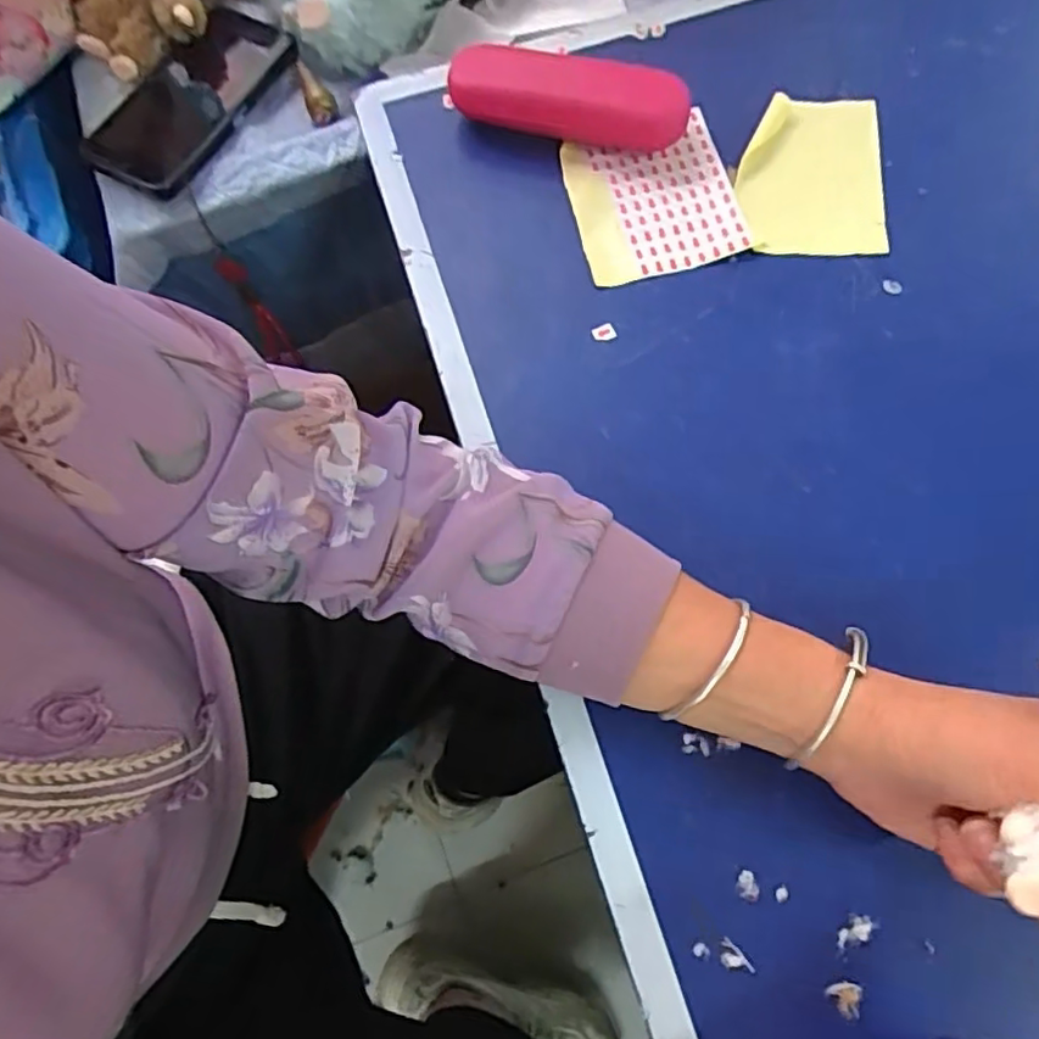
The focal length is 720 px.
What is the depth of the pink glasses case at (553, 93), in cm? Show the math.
Edge pixels: (446, 79), (688, 120)
True size ≈ 15.8 cm
Size in the image = √((688 - 446)² + (120 - 79)²) = 245 px
Depth = focal length · true size / size in the image = 720 · 15.8 / 245 = 46.4 cm
